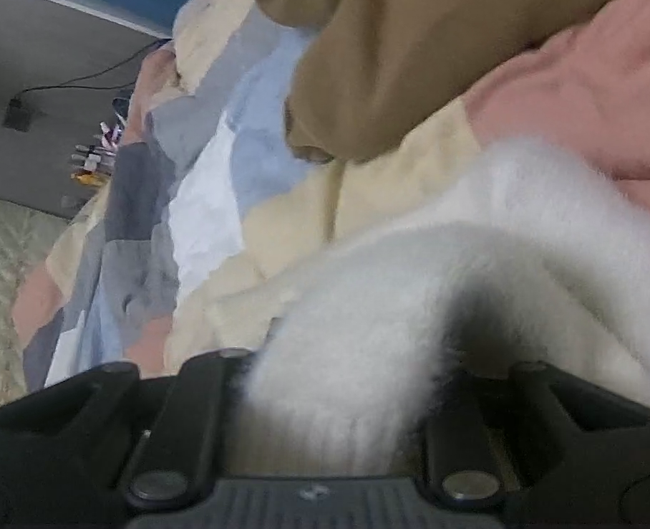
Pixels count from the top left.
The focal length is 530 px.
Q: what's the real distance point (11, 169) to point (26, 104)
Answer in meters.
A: Close to 0.270 m.
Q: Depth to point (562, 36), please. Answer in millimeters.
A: Point (562, 36) sits about 193 mm away.
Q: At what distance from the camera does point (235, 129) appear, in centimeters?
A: About 49.6 cm.
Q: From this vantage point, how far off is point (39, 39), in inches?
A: About 54.4 in.
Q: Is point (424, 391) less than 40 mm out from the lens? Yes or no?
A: No
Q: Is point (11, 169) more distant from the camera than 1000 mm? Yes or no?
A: Yes
